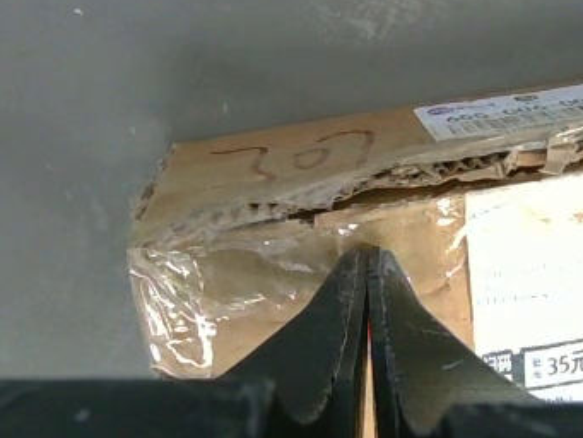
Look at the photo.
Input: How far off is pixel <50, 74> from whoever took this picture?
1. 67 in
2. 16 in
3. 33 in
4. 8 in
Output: 4
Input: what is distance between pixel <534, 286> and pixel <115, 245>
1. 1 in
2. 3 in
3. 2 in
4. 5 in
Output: 4
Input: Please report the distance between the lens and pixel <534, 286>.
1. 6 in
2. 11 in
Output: 1
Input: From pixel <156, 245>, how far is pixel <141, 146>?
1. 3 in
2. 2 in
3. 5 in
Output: 1
